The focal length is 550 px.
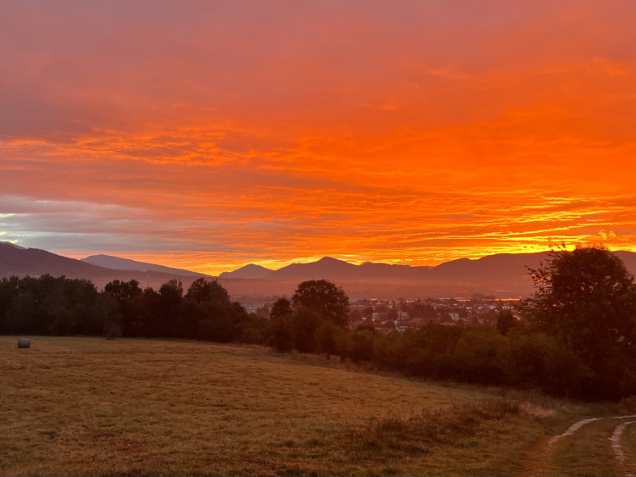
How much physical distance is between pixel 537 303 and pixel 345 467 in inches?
1942

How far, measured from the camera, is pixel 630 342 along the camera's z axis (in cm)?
5280

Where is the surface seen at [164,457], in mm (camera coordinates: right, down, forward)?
(-4656, 6686, 16853)

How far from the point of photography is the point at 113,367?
50.5 meters

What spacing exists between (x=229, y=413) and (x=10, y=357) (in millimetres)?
39386

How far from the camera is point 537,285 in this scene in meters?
60.8

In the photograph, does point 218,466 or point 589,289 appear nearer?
point 218,466

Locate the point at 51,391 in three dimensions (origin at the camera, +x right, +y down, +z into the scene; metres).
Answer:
(-16.44, 9.42, 34.36)

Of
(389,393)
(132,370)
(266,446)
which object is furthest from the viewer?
(132,370)

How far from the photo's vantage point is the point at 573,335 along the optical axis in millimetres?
53217

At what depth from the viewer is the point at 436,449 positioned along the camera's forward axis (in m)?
18.9

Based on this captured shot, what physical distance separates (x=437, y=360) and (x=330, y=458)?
47.9 meters

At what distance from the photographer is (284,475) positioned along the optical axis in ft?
48.5

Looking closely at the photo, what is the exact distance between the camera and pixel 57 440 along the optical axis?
804 inches

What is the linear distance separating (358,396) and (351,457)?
68.5ft

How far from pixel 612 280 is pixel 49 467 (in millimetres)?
53771

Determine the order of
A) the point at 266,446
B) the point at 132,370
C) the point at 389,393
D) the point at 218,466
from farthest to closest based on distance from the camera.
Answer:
1. the point at 132,370
2. the point at 389,393
3. the point at 266,446
4. the point at 218,466

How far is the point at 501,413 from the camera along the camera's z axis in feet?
90.7

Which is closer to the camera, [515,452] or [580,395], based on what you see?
[515,452]

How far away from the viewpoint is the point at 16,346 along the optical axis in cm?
7204

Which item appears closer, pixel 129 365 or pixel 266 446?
pixel 266 446

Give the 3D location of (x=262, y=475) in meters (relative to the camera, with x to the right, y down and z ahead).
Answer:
(-1.45, 6.28, 14.57)

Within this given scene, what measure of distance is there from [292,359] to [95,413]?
51496 mm
